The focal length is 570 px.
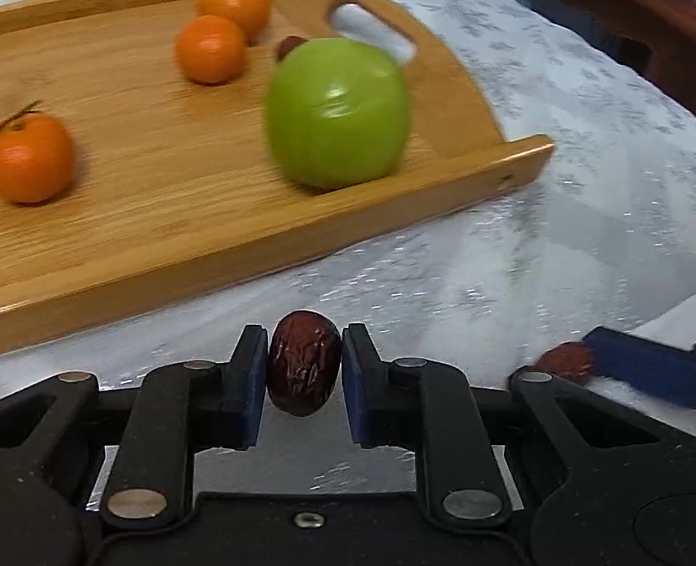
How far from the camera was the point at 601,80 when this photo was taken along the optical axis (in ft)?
1.29

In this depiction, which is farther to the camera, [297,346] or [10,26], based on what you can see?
[10,26]

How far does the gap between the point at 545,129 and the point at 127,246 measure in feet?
0.80

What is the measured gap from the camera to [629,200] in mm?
285

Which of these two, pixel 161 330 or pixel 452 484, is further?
pixel 161 330

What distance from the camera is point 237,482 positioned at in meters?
0.16

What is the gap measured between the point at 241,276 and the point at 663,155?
0.29 meters

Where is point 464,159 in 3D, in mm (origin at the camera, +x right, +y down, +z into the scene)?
(49, -50, 230)

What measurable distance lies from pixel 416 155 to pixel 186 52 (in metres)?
0.13

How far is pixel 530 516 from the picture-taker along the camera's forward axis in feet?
0.21

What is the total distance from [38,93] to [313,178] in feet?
0.53

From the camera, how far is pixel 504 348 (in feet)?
0.68

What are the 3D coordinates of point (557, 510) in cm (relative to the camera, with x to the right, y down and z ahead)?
(2.5, 2.8, 6.2)

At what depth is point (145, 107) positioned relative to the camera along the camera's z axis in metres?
0.26

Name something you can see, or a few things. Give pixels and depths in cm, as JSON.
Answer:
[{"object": "green apple", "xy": [338, 112], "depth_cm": 19.5}]

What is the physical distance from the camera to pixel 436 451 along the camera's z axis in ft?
0.25

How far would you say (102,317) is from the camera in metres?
0.18

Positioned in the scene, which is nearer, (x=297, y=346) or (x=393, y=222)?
(x=297, y=346)
